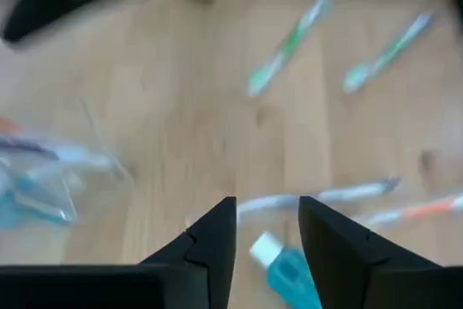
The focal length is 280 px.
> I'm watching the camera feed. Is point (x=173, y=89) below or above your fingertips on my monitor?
above
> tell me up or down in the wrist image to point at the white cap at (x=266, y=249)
down
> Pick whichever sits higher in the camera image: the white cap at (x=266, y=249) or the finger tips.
the finger tips
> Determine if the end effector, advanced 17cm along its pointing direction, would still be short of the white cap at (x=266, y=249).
no
